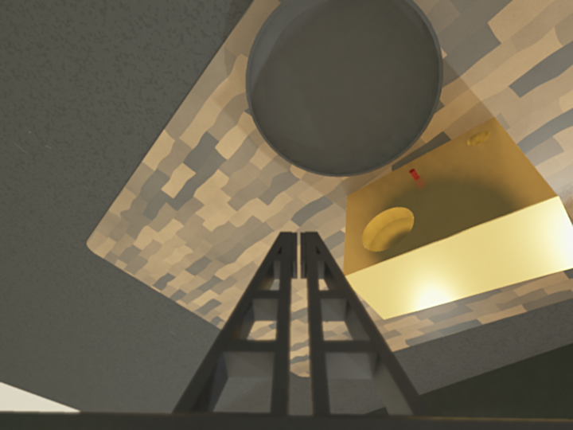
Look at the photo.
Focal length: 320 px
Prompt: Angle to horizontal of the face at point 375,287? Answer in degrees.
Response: 0

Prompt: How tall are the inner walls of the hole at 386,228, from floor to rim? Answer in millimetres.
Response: 13

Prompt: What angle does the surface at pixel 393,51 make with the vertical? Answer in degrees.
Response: 90

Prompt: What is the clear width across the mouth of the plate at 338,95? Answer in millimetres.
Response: 137

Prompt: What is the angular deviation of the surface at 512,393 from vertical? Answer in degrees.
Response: 0

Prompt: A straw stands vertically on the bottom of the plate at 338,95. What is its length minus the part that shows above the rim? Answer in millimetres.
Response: 13

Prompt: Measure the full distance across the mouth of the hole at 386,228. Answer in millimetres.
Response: 43

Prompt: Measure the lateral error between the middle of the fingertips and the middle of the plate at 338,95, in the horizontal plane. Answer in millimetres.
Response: 11

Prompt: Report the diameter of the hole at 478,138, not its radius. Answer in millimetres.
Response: 16

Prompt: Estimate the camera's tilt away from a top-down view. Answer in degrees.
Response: 41

